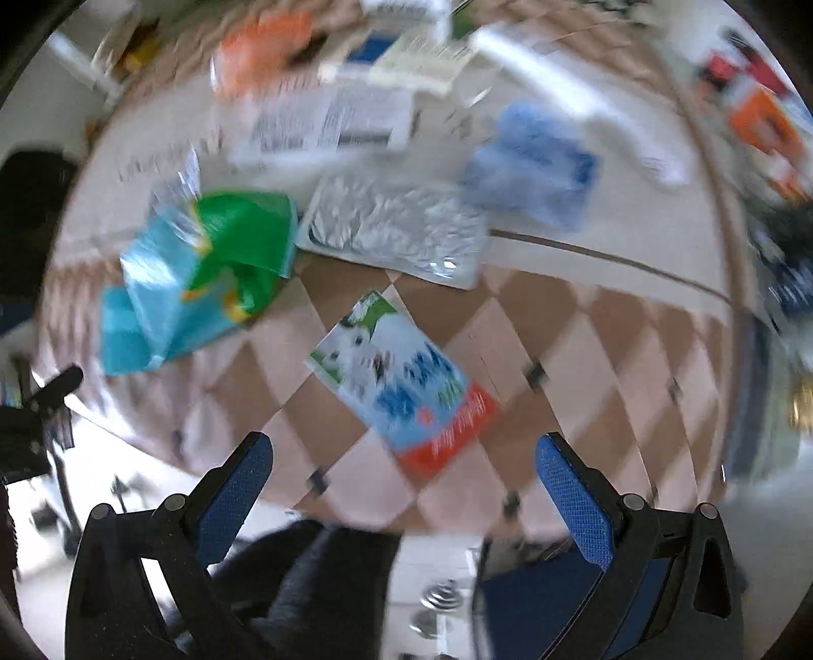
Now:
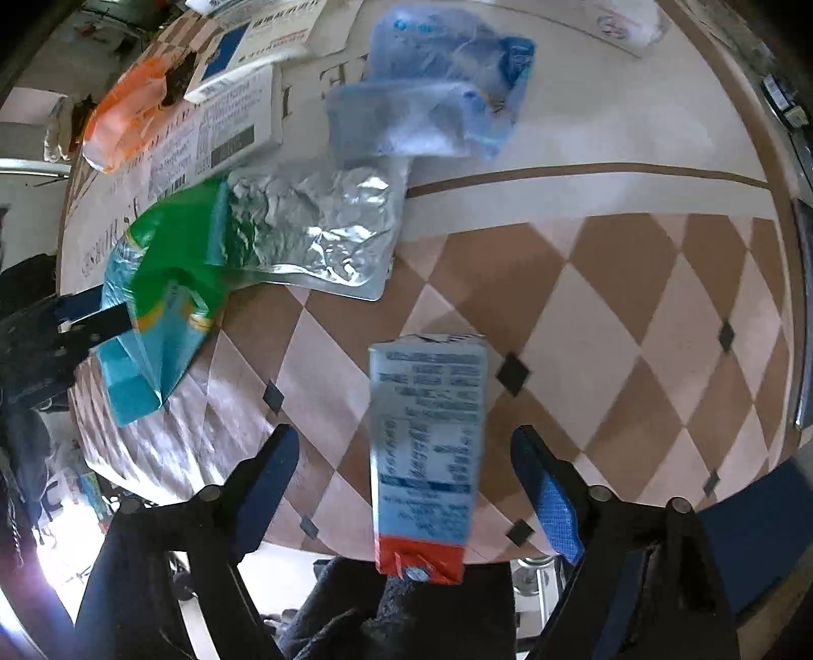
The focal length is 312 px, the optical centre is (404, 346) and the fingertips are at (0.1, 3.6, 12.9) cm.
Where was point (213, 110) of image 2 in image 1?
[348, 96]
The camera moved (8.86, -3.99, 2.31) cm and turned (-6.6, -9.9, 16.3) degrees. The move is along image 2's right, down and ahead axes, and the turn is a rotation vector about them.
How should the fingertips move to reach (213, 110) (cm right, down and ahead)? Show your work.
Match in image 1: (348, 96)
Lens distortion: too large to triangulate
Estimated depth: about 15.4 cm
Right of the camera: about -14.9 cm
Down from the camera: about -18.3 cm
From the fingertips = (right, down, depth) - fingertips = (-14.9, -18.3, 15.4) - (0.1, 3.6, 12.9) = (-15.0, -21.9, 2.5) cm
Between the fingers? no
